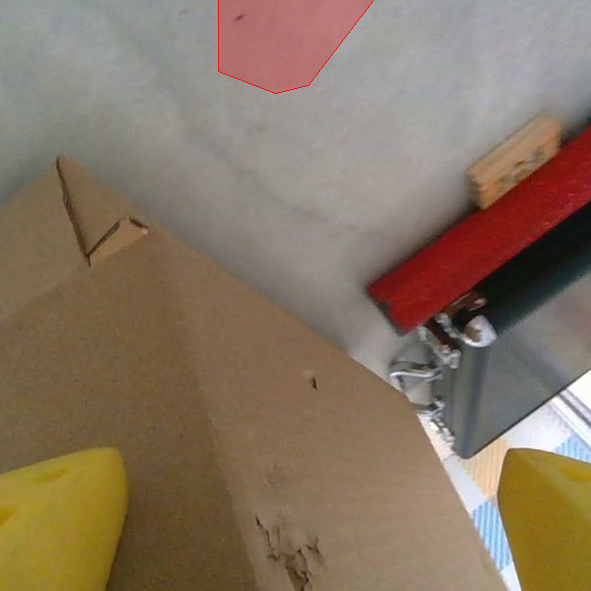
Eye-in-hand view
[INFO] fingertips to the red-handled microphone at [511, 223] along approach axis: 0.234m.
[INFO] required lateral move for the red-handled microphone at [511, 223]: Right.
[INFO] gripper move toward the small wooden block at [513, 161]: 0.123m to the right / 0.005m up / 0.236m forward.
